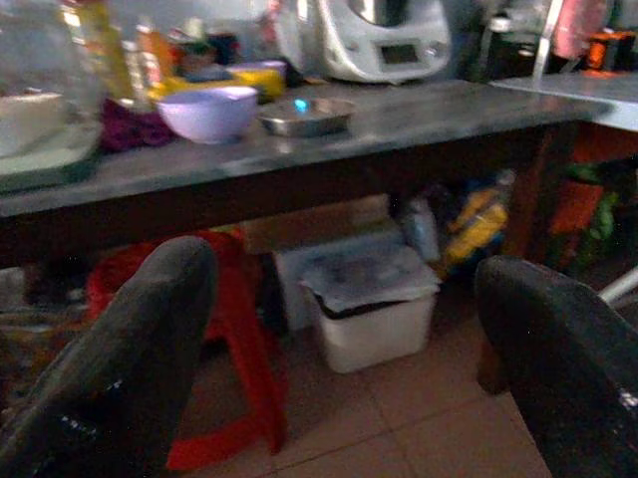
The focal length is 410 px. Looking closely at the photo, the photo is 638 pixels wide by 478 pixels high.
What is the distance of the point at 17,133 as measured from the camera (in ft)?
1.681

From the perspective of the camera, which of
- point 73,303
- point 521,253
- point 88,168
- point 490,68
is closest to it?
point 88,168

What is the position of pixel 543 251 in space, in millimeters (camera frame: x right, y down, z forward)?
(438, 28, 797)

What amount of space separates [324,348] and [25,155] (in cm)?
77.7

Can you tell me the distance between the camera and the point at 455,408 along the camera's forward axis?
38.43 inches

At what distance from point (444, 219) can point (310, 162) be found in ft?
2.314

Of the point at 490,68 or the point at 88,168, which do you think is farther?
the point at 490,68

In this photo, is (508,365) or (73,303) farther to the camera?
(73,303)

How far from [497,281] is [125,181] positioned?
47.0 cm

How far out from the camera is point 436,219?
118.1 cm

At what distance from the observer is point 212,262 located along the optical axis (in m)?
0.098

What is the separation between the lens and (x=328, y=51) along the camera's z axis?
962 mm

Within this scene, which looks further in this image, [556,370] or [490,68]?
[490,68]

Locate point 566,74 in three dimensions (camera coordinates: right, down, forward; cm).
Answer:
(58.0, -38.8, 95.4)

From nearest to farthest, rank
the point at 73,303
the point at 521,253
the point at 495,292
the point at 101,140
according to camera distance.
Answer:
the point at 495,292 < the point at 101,140 < the point at 521,253 < the point at 73,303

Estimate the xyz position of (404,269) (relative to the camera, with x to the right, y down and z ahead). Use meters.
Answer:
(0.210, 0.083, 1.043)

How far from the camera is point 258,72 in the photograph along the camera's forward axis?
2.647 ft

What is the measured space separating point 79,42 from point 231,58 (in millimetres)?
329

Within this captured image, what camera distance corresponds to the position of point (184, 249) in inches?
3.56

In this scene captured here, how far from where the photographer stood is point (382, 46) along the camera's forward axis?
2.982 feet

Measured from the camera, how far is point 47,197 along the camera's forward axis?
1.465 feet

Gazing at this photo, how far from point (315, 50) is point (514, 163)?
2.144 feet

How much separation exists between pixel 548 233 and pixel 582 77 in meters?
0.399
